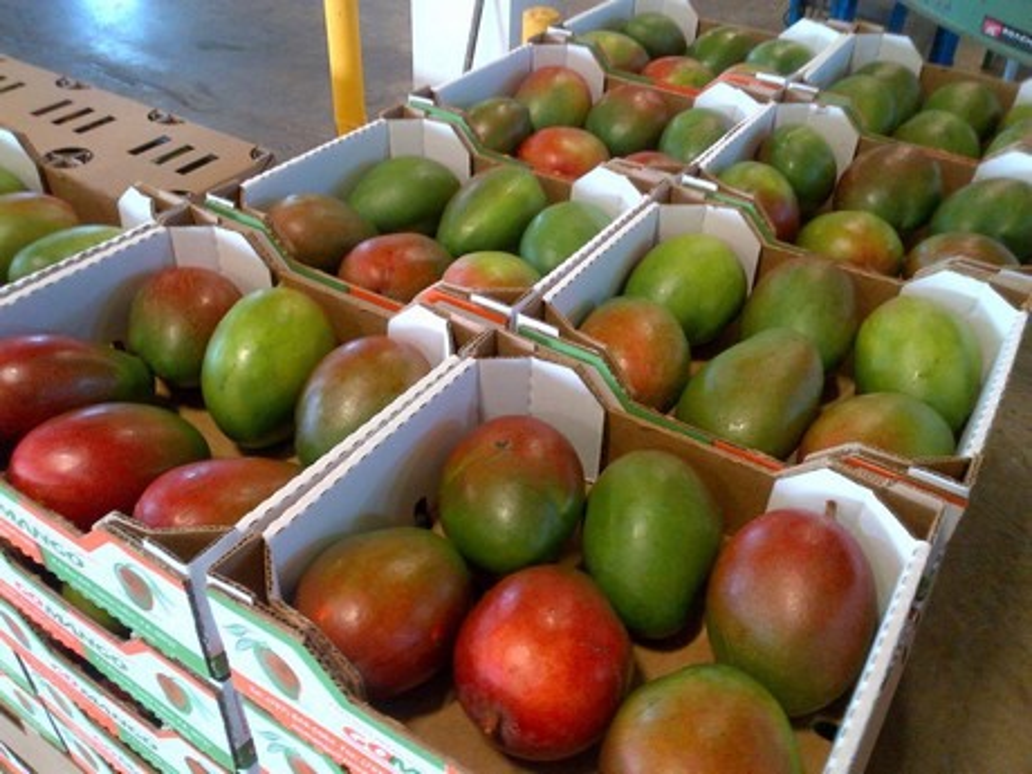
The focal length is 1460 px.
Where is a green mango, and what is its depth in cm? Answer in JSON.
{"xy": [651, 539], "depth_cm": 81.5}
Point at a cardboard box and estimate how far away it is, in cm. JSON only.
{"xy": [391, 499], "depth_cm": 85.3}
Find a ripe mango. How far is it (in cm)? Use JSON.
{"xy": [920, 355], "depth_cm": 95.2}
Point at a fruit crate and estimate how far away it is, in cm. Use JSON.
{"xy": [400, 144], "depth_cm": 122.9}
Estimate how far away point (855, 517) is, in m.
0.819
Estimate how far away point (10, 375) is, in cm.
88.0
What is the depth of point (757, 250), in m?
1.072
